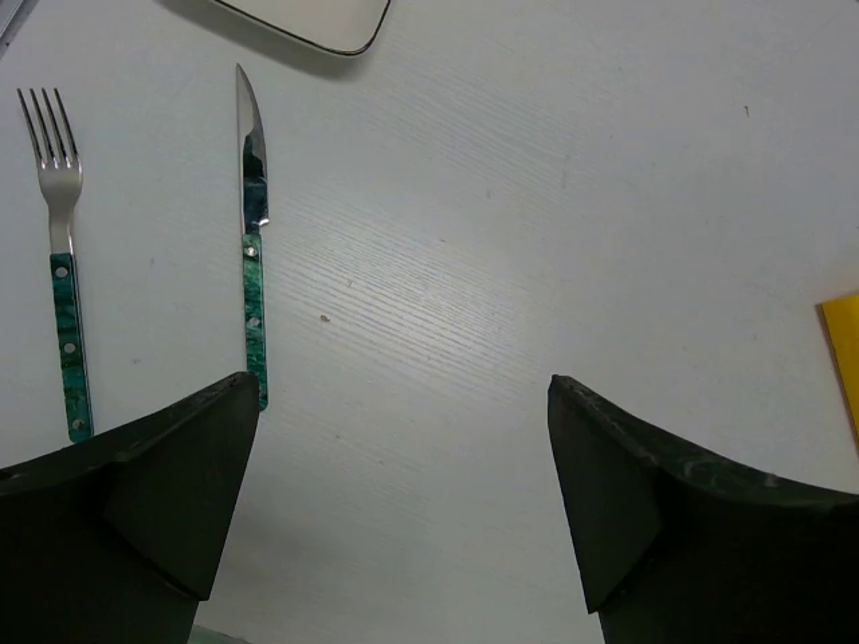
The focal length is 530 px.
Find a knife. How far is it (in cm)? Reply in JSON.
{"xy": [251, 141], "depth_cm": 35.7}
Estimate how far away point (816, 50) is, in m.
0.479
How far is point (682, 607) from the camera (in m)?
0.074
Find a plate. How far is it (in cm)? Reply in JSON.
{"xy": [341, 27], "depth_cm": 37.8}
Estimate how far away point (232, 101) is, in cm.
35.7
